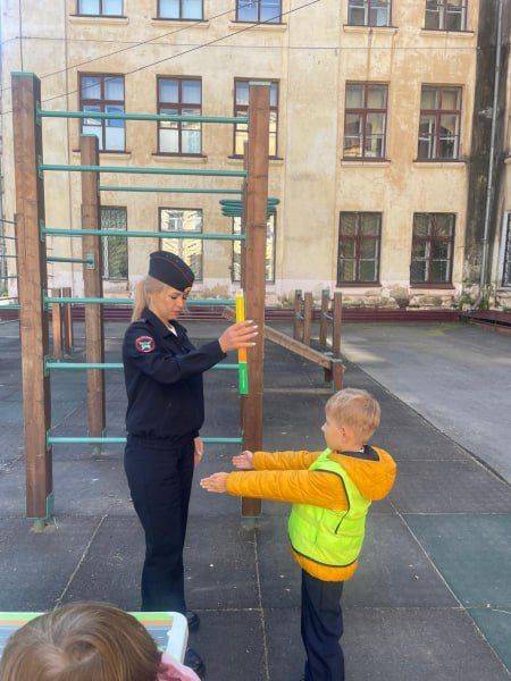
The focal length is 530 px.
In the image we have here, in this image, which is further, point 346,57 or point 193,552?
point 346,57

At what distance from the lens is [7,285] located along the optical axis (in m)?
17.5

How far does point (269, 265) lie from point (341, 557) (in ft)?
48.7

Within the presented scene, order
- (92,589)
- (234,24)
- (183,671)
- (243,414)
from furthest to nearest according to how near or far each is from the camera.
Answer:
(234,24) > (243,414) > (92,589) > (183,671)

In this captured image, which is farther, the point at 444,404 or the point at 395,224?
the point at 395,224

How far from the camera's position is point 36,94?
3211 mm

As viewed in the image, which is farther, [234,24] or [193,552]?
[234,24]

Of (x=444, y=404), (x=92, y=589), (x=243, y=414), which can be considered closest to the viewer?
(x=92, y=589)

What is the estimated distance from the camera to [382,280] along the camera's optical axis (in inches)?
663

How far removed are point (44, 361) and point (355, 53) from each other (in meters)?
15.8

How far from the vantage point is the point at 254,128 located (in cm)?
320

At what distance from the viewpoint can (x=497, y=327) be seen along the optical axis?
14.8 meters

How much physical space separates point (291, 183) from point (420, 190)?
159 inches

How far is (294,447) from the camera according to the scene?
16.8 ft

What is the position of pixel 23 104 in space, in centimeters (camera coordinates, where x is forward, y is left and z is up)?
(313, 136, 138)

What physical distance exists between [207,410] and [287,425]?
1103 mm

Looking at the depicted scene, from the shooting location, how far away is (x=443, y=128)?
16.6m

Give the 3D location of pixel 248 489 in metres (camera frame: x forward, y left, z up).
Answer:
(2.02, 0.03, -0.57)

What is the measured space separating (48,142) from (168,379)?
15930 millimetres

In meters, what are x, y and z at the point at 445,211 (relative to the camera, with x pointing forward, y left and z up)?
(16.62, -5.92, 4.01)

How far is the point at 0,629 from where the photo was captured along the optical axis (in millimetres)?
1553

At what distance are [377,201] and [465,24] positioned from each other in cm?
584

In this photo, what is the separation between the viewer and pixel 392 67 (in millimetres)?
16062
